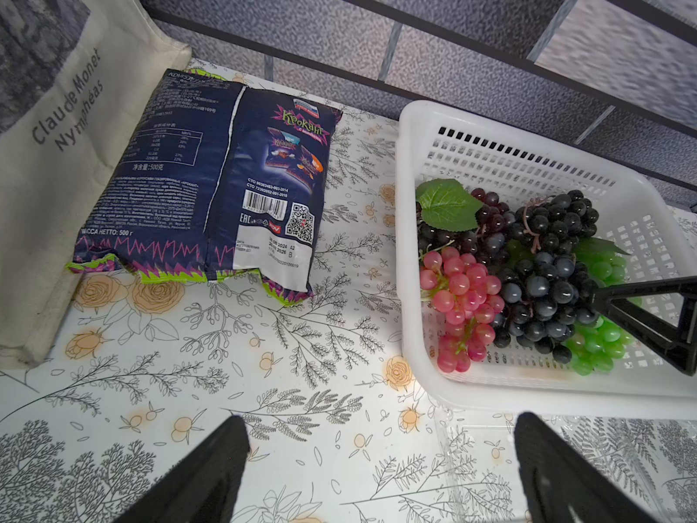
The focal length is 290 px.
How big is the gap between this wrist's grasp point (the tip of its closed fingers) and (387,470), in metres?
0.19

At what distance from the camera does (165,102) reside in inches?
11.30

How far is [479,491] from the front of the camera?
0.25m

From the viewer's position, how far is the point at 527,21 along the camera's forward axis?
33.1cm

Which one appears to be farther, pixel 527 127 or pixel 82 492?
pixel 527 127

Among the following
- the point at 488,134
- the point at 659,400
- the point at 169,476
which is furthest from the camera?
the point at 488,134

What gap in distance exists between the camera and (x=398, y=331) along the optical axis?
0.971ft

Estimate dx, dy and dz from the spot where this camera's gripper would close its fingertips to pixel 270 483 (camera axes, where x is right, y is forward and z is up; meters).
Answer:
(-0.066, 0.131, -0.104)

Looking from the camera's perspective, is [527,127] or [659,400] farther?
[527,127]

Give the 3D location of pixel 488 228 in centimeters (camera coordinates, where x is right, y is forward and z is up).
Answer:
(16.1, 32.0, 3.6)

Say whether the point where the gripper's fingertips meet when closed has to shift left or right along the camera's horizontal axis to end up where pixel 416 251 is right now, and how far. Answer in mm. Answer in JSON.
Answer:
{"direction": "right", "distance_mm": 41}

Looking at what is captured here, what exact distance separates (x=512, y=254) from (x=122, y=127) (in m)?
0.42

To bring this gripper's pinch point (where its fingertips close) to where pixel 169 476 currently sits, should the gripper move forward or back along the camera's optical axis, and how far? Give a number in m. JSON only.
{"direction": "back", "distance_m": 0.020}

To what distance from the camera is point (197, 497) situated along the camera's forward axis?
76 mm

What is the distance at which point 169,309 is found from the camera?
0.26 metres

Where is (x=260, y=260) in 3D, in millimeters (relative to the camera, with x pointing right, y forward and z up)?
(-72, 254, 1)

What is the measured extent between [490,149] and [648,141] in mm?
397

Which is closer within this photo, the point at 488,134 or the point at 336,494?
the point at 336,494

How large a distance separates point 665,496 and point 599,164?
1.141ft

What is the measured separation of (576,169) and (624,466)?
12.34 inches

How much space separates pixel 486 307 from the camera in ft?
0.88

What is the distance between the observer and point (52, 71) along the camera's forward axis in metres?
0.23

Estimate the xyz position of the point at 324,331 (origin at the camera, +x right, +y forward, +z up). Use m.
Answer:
(-0.021, 0.280, -0.061)

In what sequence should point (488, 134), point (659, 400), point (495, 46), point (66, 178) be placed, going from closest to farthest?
point (659, 400)
point (66, 178)
point (488, 134)
point (495, 46)

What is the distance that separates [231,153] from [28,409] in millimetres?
219

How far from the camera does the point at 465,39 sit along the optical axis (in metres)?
0.35

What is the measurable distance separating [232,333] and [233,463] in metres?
0.19
